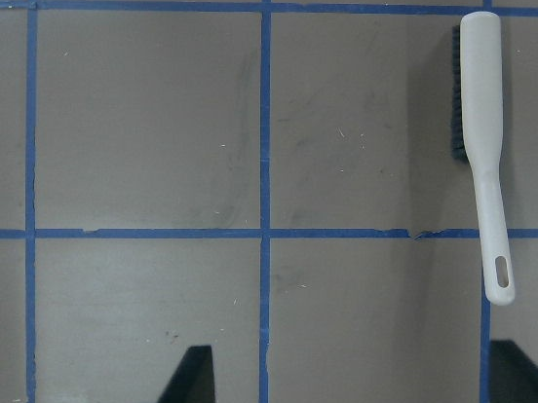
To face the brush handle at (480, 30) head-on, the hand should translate 14.2 centimeters to the right and 18.0 centimeters up.
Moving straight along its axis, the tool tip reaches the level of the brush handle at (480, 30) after 28.6 centimeters.
